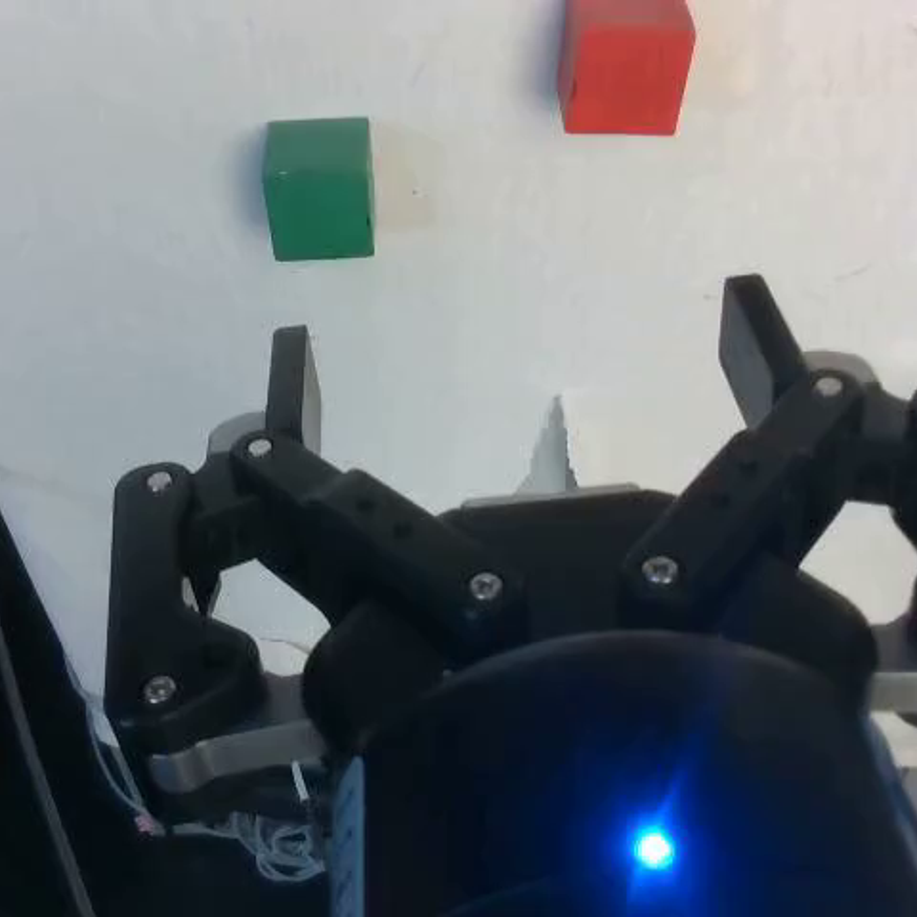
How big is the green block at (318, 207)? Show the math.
True size ≈ 6.5 cm
Opposite edges: (314, 121), (321, 259)
Size in the image = √((321 - 314)² + (259 - 121)²) = 138 px
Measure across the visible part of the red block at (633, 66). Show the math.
True size ≈ 5.5 cm
Opposite edges: (560, 65), (688, 68)
Size in the image = √((688 - 560)² + (68 - 65)²) = 128 px
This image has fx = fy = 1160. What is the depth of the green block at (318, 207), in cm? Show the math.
Distance = focal length · true size / size in the image = 1160 · 6.5 / 138 = 54.6 cm
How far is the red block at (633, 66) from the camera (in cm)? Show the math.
Distance = focal length · true size / size in the image = 1160 · 5.5 / 128 = 49.8 cm
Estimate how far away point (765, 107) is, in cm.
56.1
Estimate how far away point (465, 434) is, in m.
0.720
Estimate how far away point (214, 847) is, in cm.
108.4
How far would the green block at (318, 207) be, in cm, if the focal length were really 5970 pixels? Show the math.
Distance = focal length · true size / size in the image = 5970 · 6.5 / 138 = 281.2 cm
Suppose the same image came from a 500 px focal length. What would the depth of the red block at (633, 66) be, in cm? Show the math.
Distance = focal length · true size / size in the image = 500 · 5.5 / 128 = 21.5 cm
